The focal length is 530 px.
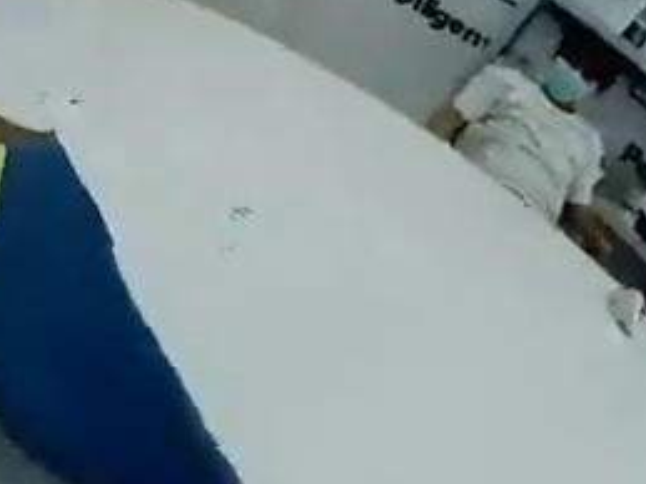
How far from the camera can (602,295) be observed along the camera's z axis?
1.964 feet

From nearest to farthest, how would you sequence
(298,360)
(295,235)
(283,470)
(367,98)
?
(283,470), (298,360), (295,235), (367,98)

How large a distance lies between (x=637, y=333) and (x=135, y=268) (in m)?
0.561

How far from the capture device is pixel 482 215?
2.070ft

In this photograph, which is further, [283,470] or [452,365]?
[452,365]

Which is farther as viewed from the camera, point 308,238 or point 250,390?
point 308,238

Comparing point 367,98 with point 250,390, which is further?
point 367,98

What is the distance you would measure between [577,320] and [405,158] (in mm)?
305

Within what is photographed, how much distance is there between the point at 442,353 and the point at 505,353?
0.224 feet

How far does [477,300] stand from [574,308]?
160 mm

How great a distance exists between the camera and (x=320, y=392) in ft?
0.983

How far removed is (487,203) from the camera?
0.680 metres

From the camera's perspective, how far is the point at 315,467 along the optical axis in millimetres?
254

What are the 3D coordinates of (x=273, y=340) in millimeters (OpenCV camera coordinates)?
(-31, 61, 322)

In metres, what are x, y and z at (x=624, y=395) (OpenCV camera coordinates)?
(0.291, 0.128, 0.431)

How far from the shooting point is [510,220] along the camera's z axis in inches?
26.10

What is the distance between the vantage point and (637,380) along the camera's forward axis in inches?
18.33

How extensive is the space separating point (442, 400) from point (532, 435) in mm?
76

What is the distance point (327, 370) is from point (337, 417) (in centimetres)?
3.6

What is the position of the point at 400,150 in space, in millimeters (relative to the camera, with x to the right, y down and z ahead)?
(104, -127, 711)

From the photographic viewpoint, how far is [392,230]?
50.4 cm

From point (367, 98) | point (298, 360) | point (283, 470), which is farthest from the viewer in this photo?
point (367, 98)

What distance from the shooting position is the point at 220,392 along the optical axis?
274 millimetres
